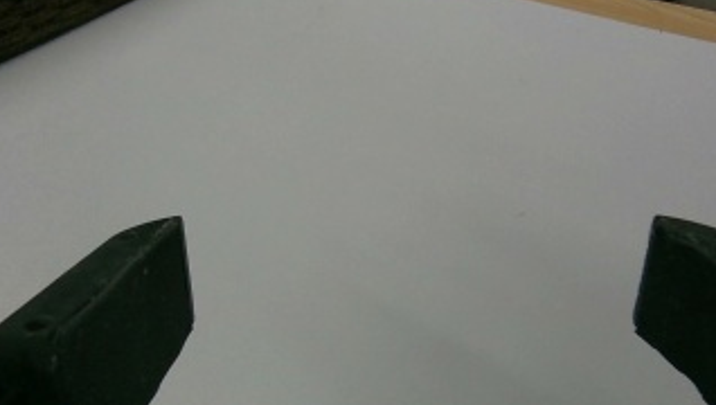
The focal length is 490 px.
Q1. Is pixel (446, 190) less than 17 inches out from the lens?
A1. Yes.

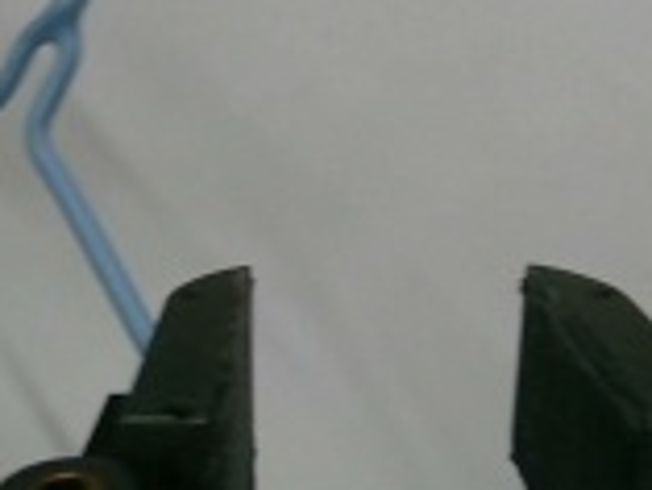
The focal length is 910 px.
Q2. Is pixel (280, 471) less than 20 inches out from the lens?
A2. Yes.

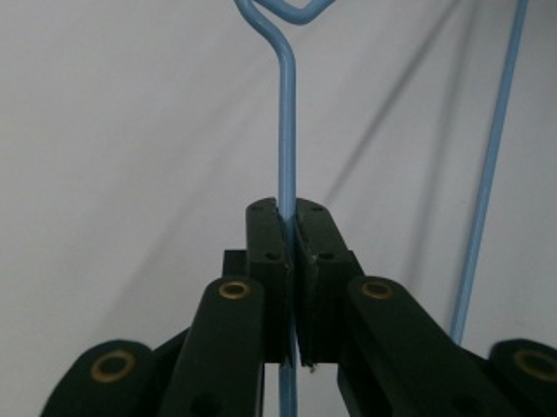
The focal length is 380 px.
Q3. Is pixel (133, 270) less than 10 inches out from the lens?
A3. Yes.

